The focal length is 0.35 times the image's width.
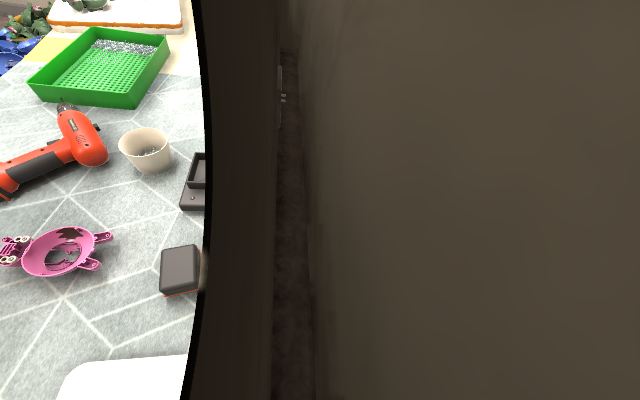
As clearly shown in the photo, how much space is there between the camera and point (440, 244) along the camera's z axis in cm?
23.2

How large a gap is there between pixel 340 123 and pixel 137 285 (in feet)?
1.73

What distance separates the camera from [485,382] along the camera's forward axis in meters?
0.18

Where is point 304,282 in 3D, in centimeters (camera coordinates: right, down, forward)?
(-7.0, 37.1, 109.2)

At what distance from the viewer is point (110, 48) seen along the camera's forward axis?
708mm

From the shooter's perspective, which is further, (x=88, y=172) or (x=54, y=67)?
(x=54, y=67)

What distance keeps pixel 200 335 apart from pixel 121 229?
1.731ft

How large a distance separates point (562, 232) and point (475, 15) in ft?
0.59

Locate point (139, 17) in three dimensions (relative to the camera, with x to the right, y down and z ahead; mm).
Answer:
(-597, -604, 802)

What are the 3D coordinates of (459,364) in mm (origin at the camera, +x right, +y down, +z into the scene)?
(117, 138, 204)

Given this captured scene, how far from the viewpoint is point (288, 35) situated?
219.9cm

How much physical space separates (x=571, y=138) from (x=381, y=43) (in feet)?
1.08

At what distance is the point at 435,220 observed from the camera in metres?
0.24

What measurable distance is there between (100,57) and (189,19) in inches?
15.37

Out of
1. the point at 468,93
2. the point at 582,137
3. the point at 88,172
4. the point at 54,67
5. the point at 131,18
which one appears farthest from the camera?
the point at 131,18

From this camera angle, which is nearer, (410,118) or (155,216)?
(410,118)

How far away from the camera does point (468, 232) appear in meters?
0.20

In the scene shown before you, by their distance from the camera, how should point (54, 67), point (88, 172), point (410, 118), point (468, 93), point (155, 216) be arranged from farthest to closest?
point (54, 67)
point (88, 172)
point (155, 216)
point (410, 118)
point (468, 93)

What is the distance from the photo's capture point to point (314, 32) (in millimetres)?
1148

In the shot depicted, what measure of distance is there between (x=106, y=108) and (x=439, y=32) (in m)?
0.72

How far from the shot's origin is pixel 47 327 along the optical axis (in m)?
0.33

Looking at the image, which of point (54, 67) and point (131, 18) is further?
point (131, 18)

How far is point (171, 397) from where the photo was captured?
0.29 m
